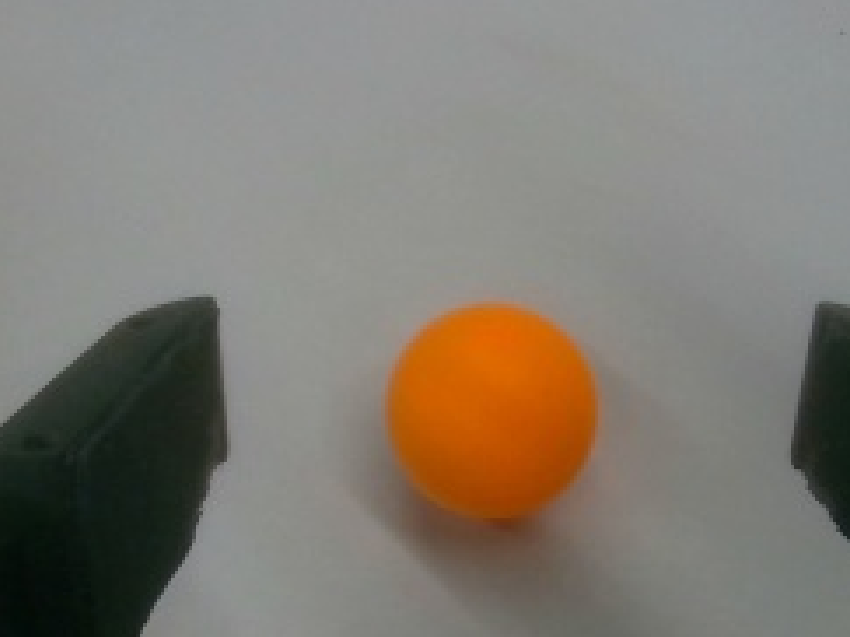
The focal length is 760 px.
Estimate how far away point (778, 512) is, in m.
0.160
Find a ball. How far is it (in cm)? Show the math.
Pixel: (494, 411)
Endpoints: (491, 306), (491, 523)
Size in pixels = 523 − 306 = 217 px
Real size ≈ 4.0 cm
Depth = focal length × real size ÷ size in pixels = 760 × 4.0 ÷ 217 = 14.0 cm
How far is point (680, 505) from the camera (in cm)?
16.1
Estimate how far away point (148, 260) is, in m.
0.196
